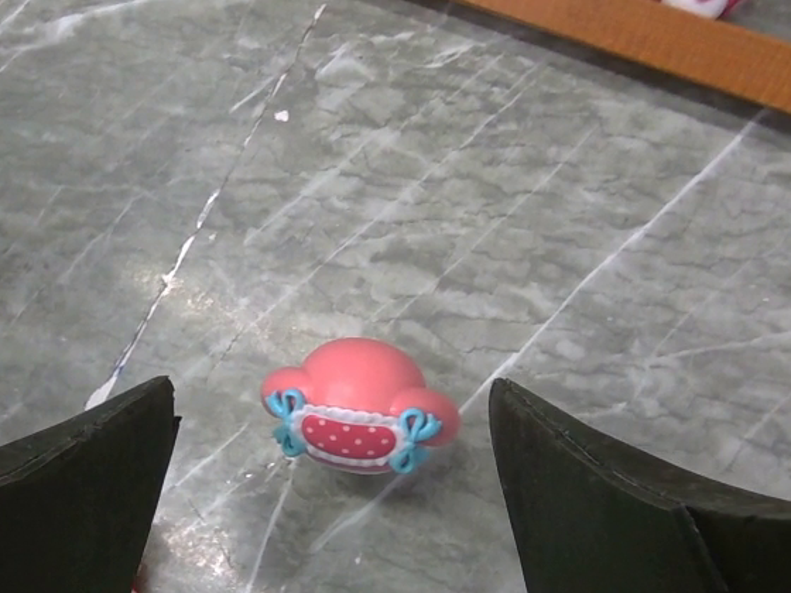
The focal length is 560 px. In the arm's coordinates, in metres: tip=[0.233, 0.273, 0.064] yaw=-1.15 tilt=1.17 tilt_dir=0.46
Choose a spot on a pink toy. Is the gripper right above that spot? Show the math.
Pink toy: at (360, 405)
Where the gripper would land: (330, 394)
Error right in the image ≈ 0.008 m
Error up in the image ≈ -0.004 m
Image right, in the arm's axes = (cos(yaw), sin(yaw)) = (cos(-1.15), sin(-1.15)) = (0.408, -0.913)
Image up, in the arm's axes = (-sin(yaw), cos(yaw)) = (0.913, 0.408)
Move = error right · image right + error up · image up = 0.008 · (0.408, -0.913) + (-0.004) · (0.913, 0.408) = (0.000, -0.009) m
Goal = tip + move = (0.233, 0.273) + (0.000, -0.009) = (0.233, 0.264) m
Length of the move = √(0.000² + (-0.009)²) = 0.009 m
Lined up (within 0.02 m)? 0.009 < 0.02, so yes
